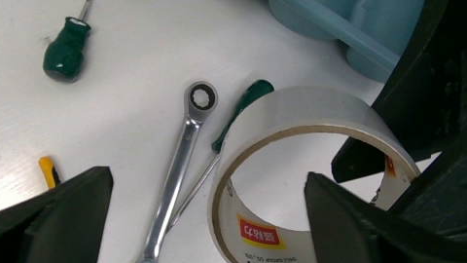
Q: Going left to right through the image, is the stubby green-handled screwdriver located at (63, 58) the first of the stubby green-handled screwdriver located at (63, 58) and the wrench located at (197, 110) you would count?
(a) yes (b) no
A: a
Q: Which vertical edge of the picture, left or right, is nearest to the stubby green-handled screwdriver located at (63, 58)?
(a) left (b) right
A: a
